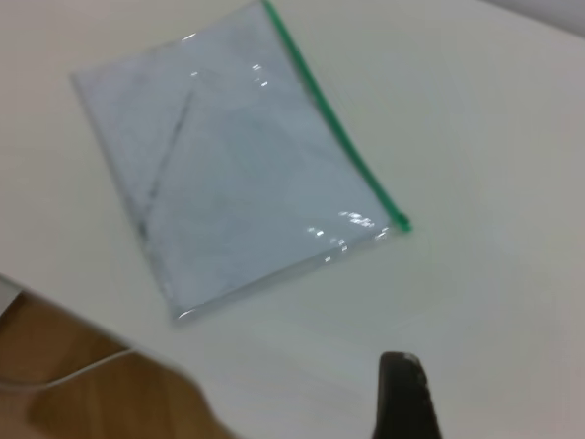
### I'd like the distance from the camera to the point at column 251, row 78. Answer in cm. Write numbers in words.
sixty-seven centimetres

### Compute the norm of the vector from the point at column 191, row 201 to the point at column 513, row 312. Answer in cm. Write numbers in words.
thirty-one centimetres

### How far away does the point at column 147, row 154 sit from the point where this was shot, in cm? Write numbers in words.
sixty centimetres

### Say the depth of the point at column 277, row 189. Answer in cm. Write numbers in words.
fifty-nine centimetres

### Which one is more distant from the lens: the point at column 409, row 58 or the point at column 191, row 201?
the point at column 409, row 58

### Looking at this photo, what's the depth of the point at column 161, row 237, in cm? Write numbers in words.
fifty-five centimetres

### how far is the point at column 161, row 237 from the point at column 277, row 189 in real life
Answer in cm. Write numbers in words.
twelve centimetres

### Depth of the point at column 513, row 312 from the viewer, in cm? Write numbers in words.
fifty-four centimetres

